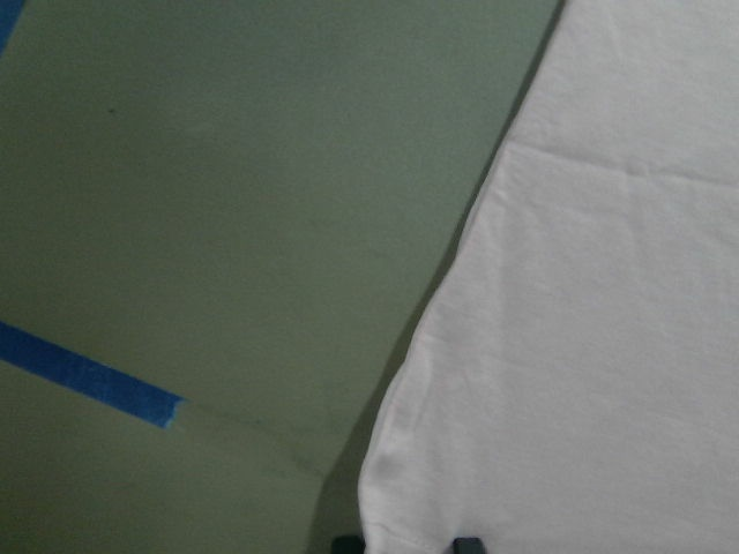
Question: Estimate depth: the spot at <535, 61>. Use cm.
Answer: approx. 15.7 centimetres

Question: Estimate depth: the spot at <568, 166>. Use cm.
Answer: approx. 15.6 centimetres

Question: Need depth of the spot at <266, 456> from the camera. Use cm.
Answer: approx. 15.5 centimetres

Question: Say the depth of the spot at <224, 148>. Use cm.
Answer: approx. 15.7 centimetres

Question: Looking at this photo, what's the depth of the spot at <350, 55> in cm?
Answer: approx. 15.8 centimetres

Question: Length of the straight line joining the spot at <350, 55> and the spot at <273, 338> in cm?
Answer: approx. 8.6 centimetres

